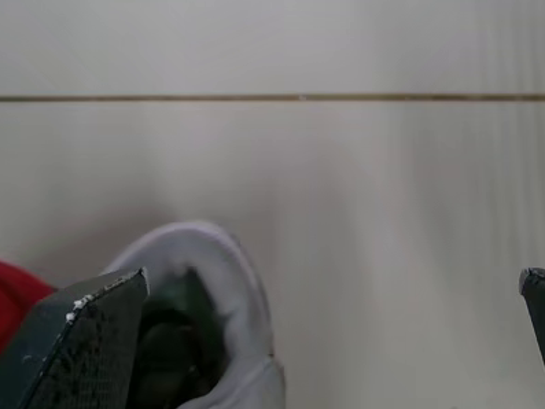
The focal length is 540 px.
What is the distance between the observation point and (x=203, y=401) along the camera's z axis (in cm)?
11.8

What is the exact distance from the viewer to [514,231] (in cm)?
18.4

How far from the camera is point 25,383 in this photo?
0.061m

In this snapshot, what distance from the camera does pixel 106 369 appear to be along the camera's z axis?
79 millimetres

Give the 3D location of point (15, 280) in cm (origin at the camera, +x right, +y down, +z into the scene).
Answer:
(-7.7, 2.3, 16.2)

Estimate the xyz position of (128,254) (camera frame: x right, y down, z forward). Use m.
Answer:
(-0.037, 0.013, 0.139)

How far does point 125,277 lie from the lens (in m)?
0.093

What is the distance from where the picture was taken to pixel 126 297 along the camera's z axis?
3.57 inches

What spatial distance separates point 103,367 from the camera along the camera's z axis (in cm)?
7.8

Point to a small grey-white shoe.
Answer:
(210, 369)

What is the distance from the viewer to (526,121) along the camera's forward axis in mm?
199
